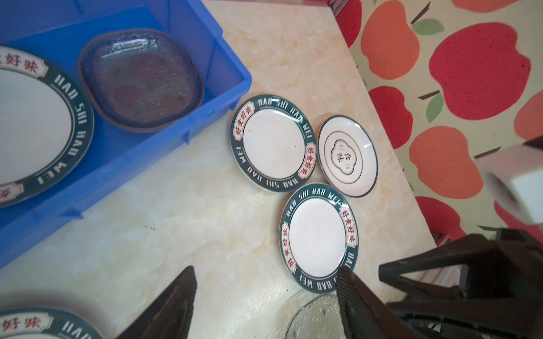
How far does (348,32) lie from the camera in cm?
60.5

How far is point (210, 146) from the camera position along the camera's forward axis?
0.320 meters

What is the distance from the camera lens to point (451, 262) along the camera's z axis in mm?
145

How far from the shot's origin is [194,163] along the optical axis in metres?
0.303

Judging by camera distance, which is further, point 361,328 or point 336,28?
point 336,28

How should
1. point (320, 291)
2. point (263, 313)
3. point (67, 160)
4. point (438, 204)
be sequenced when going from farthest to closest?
point (438, 204)
point (320, 291)
point (263, 313)
point (67, 160)

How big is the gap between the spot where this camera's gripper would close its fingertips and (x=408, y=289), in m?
0.149

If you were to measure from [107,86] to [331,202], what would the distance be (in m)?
0.410

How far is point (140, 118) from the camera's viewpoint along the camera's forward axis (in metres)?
0.265

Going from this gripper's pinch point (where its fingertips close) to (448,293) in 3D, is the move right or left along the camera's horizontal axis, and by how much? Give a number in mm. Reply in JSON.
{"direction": "right", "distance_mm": 154}

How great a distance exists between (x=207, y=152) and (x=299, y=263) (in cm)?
23.7

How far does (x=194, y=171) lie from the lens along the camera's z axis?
30.0 cm

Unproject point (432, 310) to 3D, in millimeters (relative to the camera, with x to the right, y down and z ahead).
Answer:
(105, 86, 121)

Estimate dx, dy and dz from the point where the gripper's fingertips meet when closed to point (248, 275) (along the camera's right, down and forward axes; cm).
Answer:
(-3.0, 11.0, 20.5)

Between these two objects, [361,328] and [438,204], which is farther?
[438,204]

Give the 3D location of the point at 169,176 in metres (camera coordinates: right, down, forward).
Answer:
(-0.147, 0.015, 0.284)

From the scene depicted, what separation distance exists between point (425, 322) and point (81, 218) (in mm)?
341

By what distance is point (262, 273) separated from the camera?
308 mm

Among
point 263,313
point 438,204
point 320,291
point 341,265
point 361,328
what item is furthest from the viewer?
point 438,204

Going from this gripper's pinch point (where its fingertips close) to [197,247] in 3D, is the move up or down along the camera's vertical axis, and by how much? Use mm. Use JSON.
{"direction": "down", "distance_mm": 61}

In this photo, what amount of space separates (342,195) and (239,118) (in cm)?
26.2

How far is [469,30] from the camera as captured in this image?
1.302 feet

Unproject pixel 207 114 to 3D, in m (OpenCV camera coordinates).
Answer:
(-0.073, -0.058, 0.228)

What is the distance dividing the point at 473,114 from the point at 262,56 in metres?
0.489

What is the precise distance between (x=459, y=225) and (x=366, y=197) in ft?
1.001

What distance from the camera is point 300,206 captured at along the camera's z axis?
357 mm

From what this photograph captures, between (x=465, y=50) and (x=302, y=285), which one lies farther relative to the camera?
(x=465, y=50)
